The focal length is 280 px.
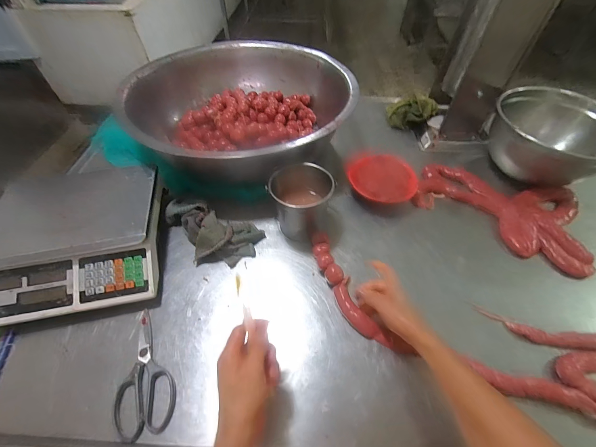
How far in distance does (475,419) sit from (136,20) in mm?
2610

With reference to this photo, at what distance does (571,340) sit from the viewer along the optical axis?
486mm

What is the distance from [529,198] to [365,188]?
1.387 ft

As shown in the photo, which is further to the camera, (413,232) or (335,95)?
(335,95)

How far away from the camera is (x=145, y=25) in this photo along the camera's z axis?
1.971m

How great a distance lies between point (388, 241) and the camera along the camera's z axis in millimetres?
642

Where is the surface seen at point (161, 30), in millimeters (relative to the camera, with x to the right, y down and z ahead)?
(-1037, -1465, 2112)

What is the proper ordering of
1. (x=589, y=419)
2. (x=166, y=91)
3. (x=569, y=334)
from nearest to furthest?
(x=589, y=419) → (x=569, y=334) → (x=166, y=91)

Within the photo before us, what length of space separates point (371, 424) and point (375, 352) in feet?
0.350

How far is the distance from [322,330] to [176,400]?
0.270 metres

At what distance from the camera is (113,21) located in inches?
73.84

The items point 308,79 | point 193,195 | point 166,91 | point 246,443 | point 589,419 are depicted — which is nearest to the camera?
point 246,443

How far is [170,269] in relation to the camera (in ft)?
1.987

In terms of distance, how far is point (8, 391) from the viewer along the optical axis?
1.520 feet

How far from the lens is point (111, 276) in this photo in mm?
534

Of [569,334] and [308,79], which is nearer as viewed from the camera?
[569,334]

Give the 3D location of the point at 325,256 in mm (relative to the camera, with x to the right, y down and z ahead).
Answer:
(58, 70, 584)

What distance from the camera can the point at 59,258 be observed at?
52.2 centimetres

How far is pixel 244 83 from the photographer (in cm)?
100.8

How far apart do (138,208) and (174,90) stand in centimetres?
47.3

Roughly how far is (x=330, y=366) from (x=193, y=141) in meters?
0.671

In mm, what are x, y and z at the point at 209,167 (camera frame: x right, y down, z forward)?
(-232, -146, 726)
